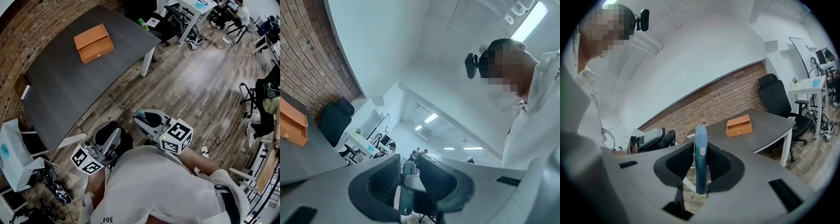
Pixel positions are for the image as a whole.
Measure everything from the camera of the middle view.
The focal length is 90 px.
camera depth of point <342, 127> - 3.3 feet
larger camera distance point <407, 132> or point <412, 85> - point <407, 132>
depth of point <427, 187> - 0.3 feet
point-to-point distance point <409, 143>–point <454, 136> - 8.8 feet
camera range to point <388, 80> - 5.2 feet
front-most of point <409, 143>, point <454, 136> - point <454, 136>
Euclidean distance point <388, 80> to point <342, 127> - 3.7 feet
